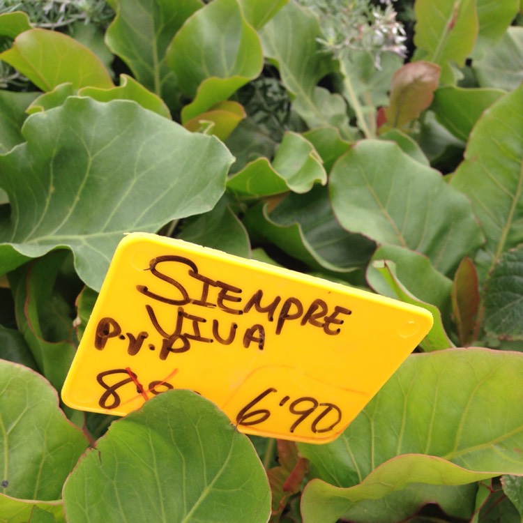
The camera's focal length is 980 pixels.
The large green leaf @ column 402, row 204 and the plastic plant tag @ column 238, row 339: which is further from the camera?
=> The large green leaf.
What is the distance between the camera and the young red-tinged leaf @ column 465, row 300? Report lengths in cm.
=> 35.7cm.
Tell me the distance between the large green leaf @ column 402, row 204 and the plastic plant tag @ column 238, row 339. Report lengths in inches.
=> 4.9in.
